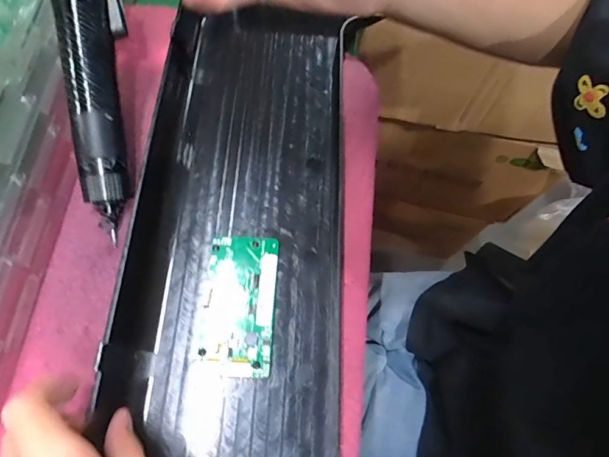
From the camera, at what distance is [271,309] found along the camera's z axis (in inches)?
11.07

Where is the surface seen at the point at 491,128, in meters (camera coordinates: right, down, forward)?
(0.283, -0.151, 0.623)

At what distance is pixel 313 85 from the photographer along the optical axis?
364mm

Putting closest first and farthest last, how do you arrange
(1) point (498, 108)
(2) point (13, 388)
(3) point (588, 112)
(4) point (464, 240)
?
(2) point (13, 388), (3) point (588, 112), (1) point (498, 108), (4) point (464, 240)

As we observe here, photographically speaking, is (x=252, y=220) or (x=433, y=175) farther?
(x=433, y=175)

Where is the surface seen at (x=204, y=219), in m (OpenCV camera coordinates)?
(-0.076, -0.007, 0.312)

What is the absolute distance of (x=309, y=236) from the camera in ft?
1.01

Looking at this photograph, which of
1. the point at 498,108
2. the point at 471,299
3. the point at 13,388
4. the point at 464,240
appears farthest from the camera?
the point at 464,240

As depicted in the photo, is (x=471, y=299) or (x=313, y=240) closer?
(x=313, y=240)

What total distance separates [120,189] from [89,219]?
1.43 inches

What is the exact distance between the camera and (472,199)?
827 millimetres

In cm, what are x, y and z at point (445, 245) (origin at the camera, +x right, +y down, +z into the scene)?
(35.6, 4.2, 104.0)

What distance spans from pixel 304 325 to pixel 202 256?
0.09 metres

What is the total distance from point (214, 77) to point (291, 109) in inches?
2.97

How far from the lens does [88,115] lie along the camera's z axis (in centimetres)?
28.6

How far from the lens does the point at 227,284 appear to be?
28.8 cm

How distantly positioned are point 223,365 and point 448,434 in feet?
0.86

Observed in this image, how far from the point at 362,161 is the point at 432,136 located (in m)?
0.38

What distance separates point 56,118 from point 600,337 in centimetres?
45.7

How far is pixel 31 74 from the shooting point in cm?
29.3

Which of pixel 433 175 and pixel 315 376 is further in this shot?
pixel 433 175

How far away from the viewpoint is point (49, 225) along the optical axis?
298mm

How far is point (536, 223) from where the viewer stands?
64.1 cm
